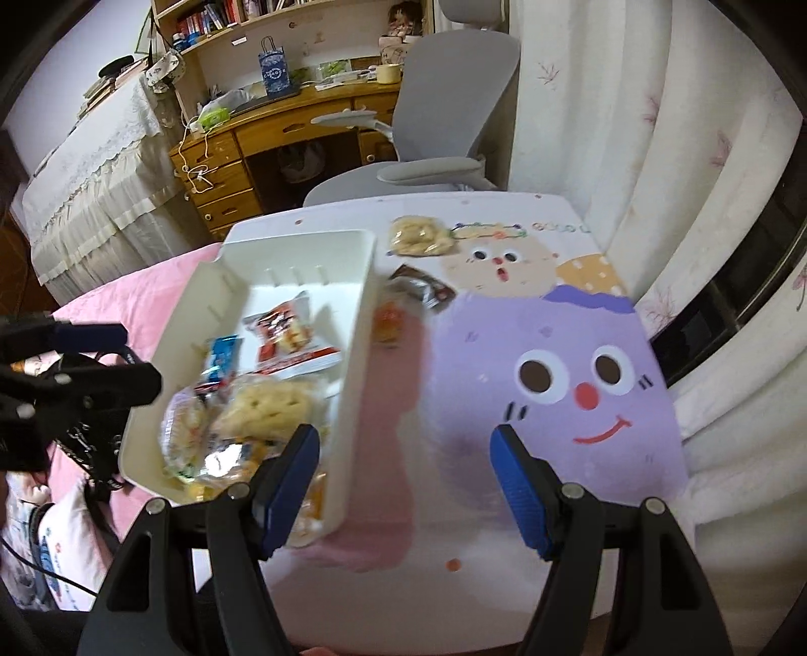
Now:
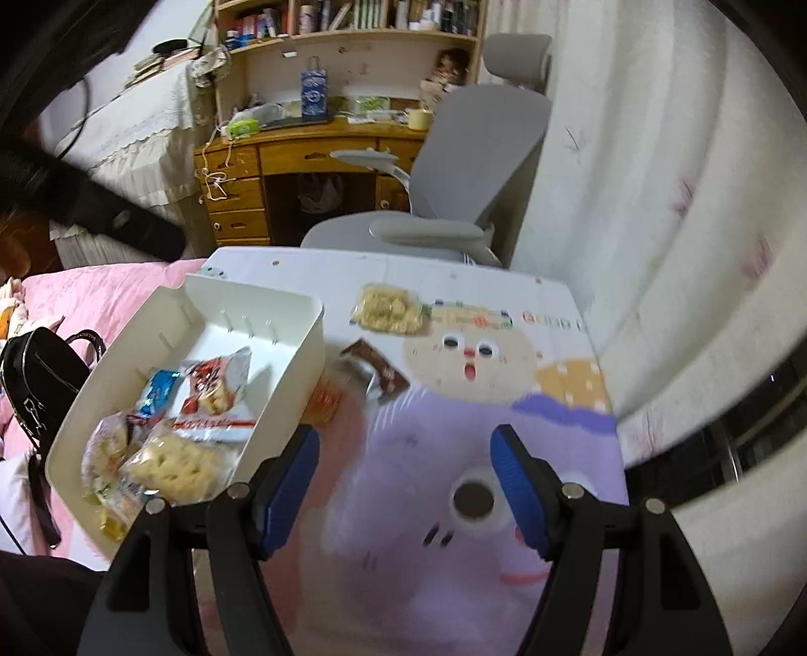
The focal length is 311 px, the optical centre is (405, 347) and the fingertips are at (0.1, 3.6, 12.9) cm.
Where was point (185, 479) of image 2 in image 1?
[285, 412]
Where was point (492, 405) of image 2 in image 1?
[528, 299]
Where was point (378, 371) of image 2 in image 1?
[430, 284]
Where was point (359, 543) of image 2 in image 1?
[452, 432]
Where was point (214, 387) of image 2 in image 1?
[289, 326]
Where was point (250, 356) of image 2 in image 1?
[309, 298]
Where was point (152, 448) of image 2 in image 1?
[242, 396]
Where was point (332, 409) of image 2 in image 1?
[399, 324]
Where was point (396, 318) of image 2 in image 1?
[428, 242]
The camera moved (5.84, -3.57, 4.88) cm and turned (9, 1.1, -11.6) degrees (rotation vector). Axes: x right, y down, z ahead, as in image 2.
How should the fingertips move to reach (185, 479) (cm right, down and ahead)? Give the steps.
Match in image 1: (285, 412)
Lens distortion: too large to triangulate
Depth by eye ≈ 18.4 cm
Right of the camera ≈ -17.5 cm
Down from the camera ≈ 10.4 cm
Offset = (right, down, depth) - fingertips = (-17.5, 10.4, 18.4) - (0.1, 3.6, 12.9) = (-17.6, 6.8, 5.5) cm
Is that point where the fingertips would close? no
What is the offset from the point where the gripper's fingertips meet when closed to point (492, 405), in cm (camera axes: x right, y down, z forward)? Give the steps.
Match in image 1: (528, 299)
Lens distortion: too large to triangulate
Depth by eye ≈ 33.2 cm
Right of the camera ≈ 9.6 cm
Down from the camera ≈ 6.5 cm
Offset = (right, down, depth) - fingertips = (9.6, 6.5, 33.2) - (0.1, 3.6, 12.9) = (9.5, 2.9, 20.3) cm
Is that point where the fingertips would close? no
